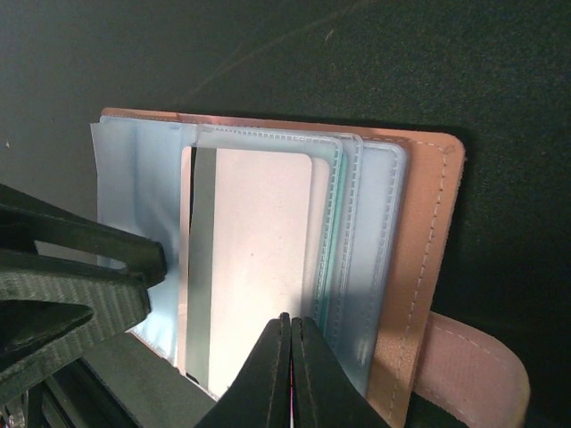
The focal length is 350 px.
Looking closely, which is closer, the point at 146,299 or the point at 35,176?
the point at 146,299

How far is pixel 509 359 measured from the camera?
72 mm

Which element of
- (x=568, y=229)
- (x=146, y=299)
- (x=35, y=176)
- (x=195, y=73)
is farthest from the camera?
(x=35, y=176)

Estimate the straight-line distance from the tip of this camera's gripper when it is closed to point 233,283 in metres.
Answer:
0.027

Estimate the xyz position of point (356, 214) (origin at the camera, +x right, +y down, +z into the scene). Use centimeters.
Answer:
(1.8, 0.0, 8.6)

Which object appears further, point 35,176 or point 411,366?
point 35,176

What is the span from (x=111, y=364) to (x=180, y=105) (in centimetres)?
14.9

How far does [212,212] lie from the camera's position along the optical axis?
0.115 meters

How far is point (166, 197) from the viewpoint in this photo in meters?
0.133

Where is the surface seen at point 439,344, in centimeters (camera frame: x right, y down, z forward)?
(3.6, 2.9, 7.9)

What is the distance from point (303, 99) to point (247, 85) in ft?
0.080

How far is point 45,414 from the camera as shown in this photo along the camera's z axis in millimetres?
259

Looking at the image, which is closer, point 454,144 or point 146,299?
point 454,144

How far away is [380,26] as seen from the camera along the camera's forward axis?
8.8 cm

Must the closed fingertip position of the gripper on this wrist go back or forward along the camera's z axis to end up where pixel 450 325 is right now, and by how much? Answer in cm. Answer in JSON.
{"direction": "back", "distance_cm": 1.7}

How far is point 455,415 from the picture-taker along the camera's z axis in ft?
0.252

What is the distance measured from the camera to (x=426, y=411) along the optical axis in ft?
0.276

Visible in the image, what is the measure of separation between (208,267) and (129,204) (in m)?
0.056

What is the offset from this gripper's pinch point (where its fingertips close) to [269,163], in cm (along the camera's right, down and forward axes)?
(-0.6, -4.8, 0.4)

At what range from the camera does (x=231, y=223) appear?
0.362 feet

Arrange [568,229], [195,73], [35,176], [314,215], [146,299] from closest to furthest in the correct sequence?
[568,229], [314,215], [146,299], [195,73], [35,176]

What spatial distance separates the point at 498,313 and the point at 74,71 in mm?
234

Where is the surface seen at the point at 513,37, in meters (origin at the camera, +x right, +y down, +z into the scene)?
(0.047, -0.036, 0.071)

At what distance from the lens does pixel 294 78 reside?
10.5cm

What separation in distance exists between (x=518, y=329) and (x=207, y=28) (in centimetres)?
13.3

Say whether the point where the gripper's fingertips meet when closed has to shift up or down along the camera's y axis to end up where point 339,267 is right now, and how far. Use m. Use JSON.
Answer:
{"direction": "up", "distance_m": 0.020}

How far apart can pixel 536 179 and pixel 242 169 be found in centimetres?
7.3
